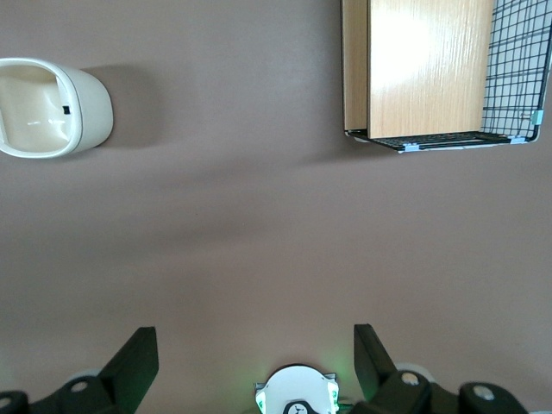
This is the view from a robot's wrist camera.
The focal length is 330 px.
How much more distant than the point at (459, 109) is the trash can located at (52, 108)? Answer in a sentence.
Answer: The trash can located at (52, 108) sits deeper in the scene than the point at (459, 109), by 3.2 inches.
How much more distant than the point at (531, 36) is the point at (404, 233)? Answer in a sentence.
Answer: The point at (404, 233) sits deeper in the scene than the point at (531, 36), by 11.3 inches.
How much more distant than the point at (428, 154) is the point at (494, 298)? Answer in a sentence.
Answer: The point at (494, 298) sits deeper in the scene than the point at (428, 154), by 3.7 inches.
What's the z-distance of the point at (232, 331) from the camera? Answer in a sentence.
Answer: The depth of the point at (232, 331) is 27.9 inches.
Depth to the point at (221, 284), please. Answer in a sentence.
Answer: The scene depth at the point at (221, 284) is 26.6 inches.
What's the spatial distance between the trash can located at (52, 108) and the point at (404, 233)? Answer in a sentence.
Answer: The estimated distance from the point at (404, 233) to the trash can located at (52, 108) is 25.9 inches.
